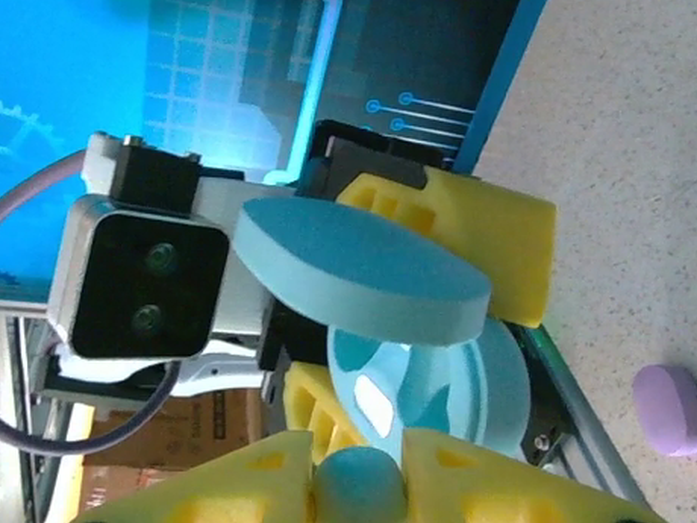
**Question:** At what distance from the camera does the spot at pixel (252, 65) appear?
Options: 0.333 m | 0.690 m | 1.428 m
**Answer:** 0.690 m

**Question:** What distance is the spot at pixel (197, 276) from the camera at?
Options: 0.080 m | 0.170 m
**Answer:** 0.170 m

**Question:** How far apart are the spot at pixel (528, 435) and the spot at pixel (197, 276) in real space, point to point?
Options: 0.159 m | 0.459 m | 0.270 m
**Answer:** 0.459 m

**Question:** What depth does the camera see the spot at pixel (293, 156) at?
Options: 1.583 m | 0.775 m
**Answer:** 0.775 m

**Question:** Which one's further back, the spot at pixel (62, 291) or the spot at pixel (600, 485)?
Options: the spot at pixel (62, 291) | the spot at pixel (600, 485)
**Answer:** the spot at pixel (600, 485)

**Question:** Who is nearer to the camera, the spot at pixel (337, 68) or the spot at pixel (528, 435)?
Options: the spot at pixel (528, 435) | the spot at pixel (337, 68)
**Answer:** the spot at pixel (528, 435)

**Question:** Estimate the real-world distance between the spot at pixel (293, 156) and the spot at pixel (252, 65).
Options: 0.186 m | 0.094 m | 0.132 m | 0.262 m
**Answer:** 0.132 m

